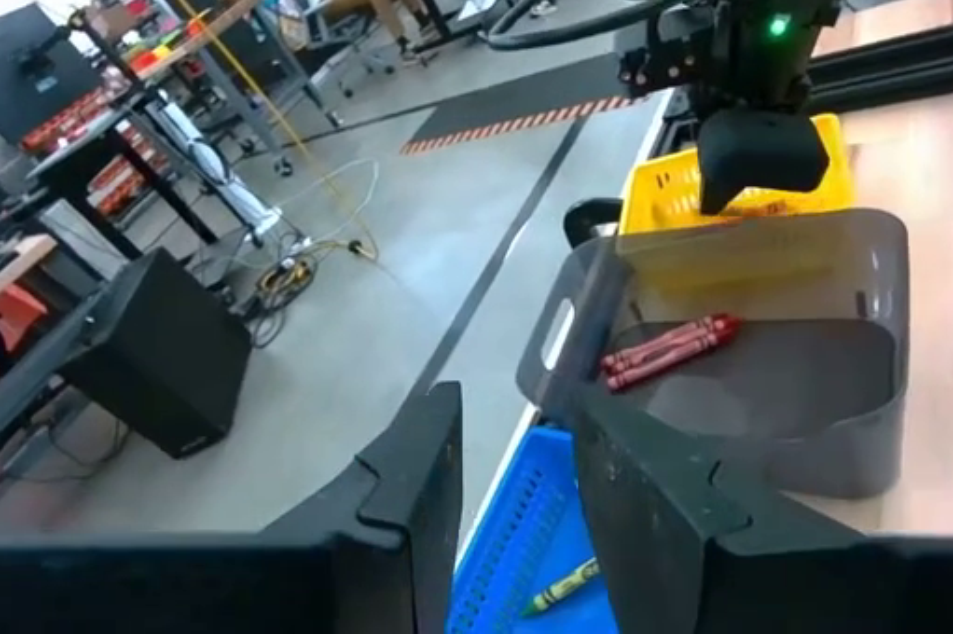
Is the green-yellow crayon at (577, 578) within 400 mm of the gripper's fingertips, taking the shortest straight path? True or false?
True

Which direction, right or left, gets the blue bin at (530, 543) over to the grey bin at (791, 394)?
Right

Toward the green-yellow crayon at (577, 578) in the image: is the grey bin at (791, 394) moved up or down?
Down

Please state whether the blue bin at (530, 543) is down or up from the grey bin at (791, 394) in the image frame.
Down

